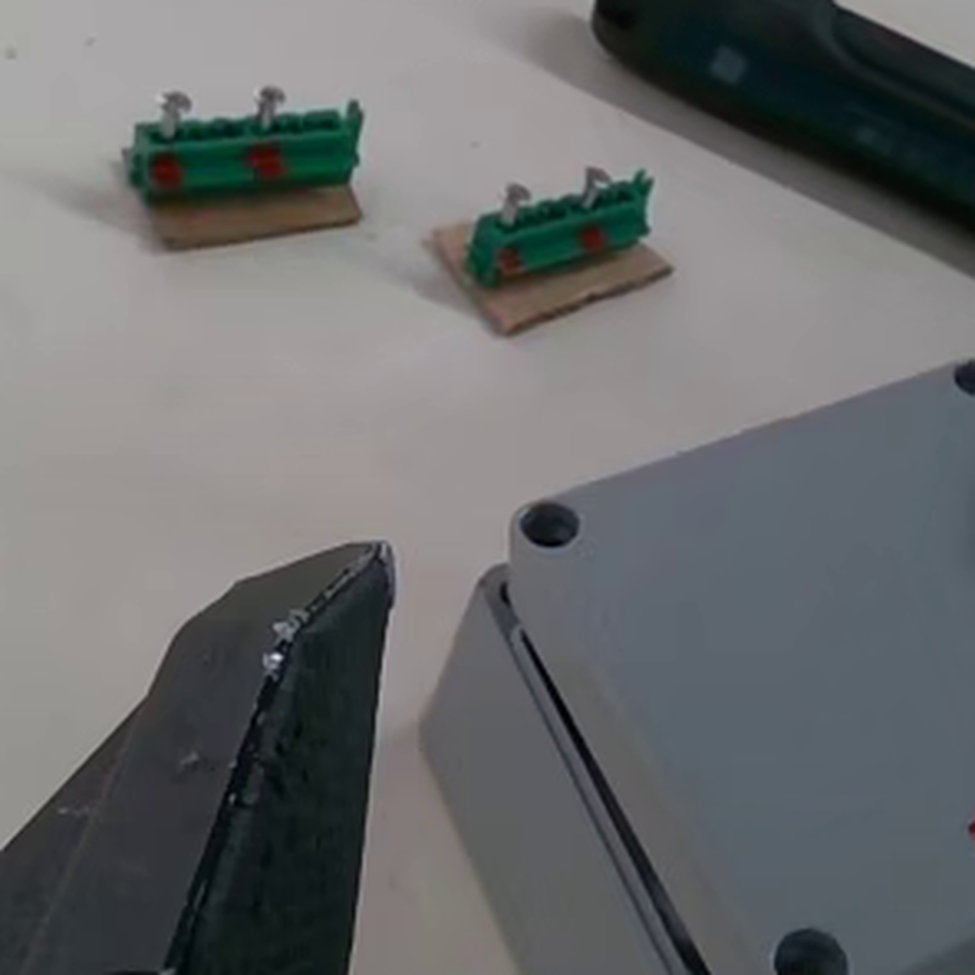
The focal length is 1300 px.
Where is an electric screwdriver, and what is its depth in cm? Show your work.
Position in the image: (703, 21)
Edge pixels: (878, 182), (938, 54)
Size in pixels = sqrt((938 - 878)**2 + (182 - 54)**2) = 141 px
Actual size ~ 3.6 cm
Depth = focal length * actual size / size in pixels = 1300 * 3.6 / 141 = 33.2 cm
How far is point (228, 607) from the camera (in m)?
0.08
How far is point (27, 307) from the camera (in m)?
0.24
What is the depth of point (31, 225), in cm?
25.1
